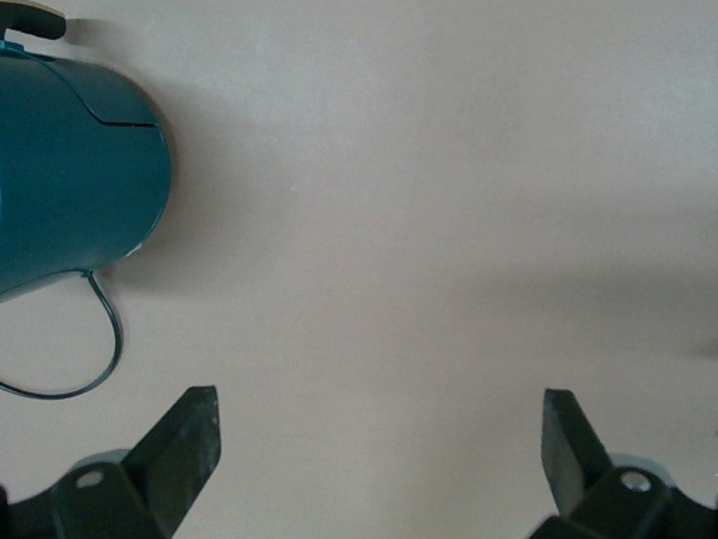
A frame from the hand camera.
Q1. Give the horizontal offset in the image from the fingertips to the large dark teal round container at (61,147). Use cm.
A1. Left 28.1 cm.

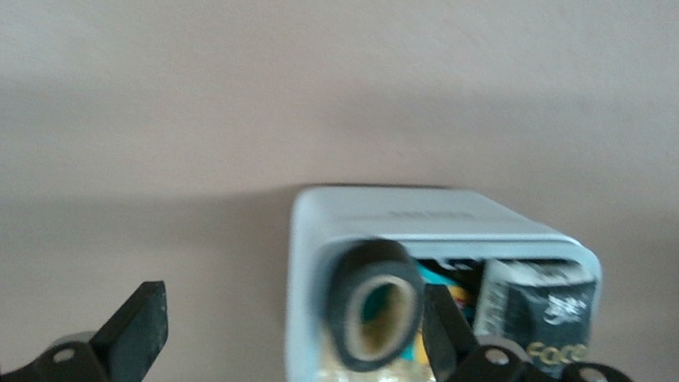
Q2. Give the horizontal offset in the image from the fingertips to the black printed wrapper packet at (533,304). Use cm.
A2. Right 10.6 cm.

